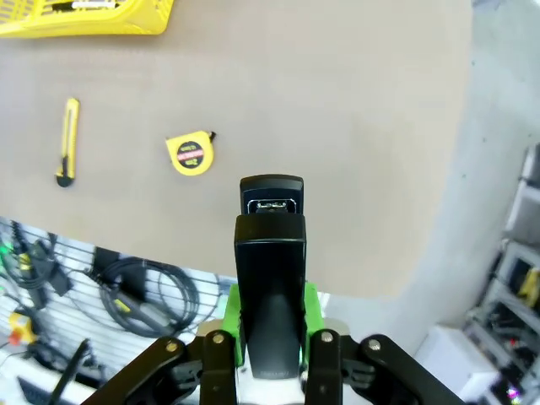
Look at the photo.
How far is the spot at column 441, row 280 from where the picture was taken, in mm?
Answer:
1526 mm
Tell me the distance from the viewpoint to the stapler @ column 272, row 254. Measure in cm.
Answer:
10.5 cm
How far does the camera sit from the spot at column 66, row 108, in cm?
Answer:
39.6 cm
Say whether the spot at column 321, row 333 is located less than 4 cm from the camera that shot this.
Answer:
Nope
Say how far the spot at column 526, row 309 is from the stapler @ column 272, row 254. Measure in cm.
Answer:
175.4 cm
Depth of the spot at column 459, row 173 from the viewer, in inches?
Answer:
54.0 in
